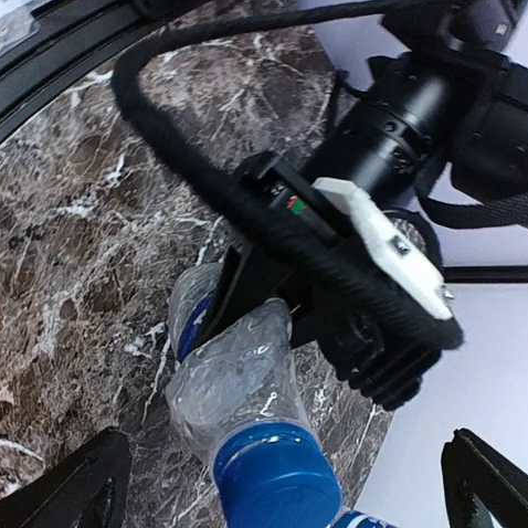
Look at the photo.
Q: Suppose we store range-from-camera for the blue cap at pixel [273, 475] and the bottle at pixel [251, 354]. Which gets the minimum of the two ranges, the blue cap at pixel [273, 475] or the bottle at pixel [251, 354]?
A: The blue cap
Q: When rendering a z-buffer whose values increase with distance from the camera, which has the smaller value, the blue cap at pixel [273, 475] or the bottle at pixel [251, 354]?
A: The blue cap
